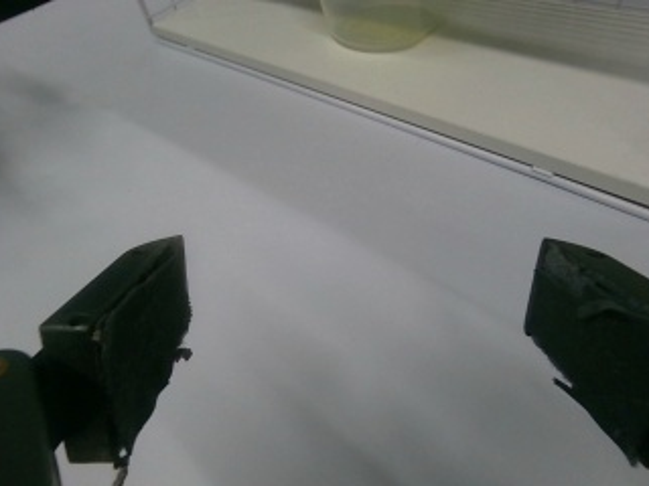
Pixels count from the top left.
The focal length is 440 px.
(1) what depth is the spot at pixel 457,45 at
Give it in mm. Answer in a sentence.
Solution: The depth at the spot at pixel 457,45 is 283 mm.
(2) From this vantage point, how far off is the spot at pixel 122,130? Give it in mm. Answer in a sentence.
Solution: The z-distance from the camera to the spot at pixel 122,130 is 296 mm.
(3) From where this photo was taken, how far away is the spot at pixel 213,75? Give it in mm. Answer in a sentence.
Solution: In this image, the depth of the spot at pixel 213,75 is roughly 329 mm.
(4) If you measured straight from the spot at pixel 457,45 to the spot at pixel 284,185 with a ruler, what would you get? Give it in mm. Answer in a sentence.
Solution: A string stretched from the spot at pixel 457,45 to the spot at pixel 284,185 would measure 149 mm.
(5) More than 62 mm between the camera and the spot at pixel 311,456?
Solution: Yes
